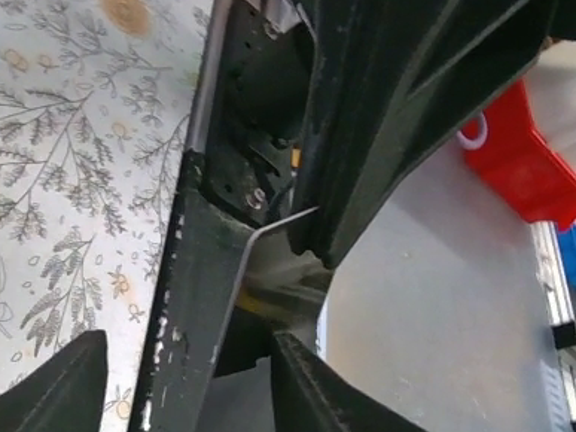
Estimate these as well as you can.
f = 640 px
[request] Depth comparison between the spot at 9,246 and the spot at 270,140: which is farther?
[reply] spot at 270,140
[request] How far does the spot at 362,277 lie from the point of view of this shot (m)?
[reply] 0.494
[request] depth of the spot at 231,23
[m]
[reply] 0.493
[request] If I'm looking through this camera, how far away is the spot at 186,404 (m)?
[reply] 0.315
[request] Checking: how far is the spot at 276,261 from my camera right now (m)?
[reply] 0.133
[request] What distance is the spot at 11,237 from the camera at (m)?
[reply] 0.280
